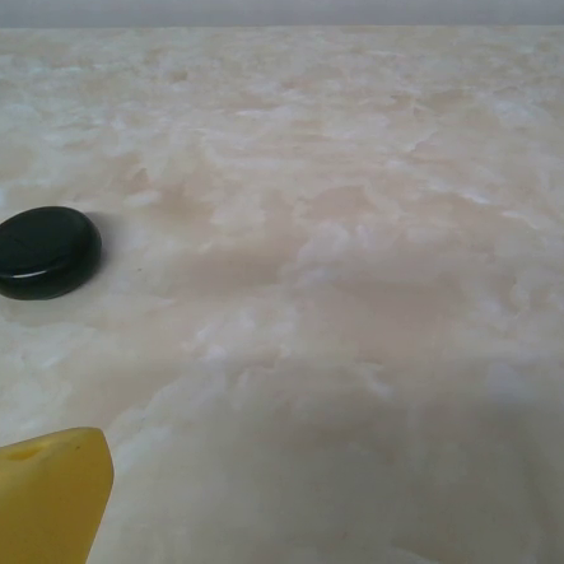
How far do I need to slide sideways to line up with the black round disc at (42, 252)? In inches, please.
5.3 to the left
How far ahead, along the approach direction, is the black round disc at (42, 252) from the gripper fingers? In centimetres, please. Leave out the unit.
12.8
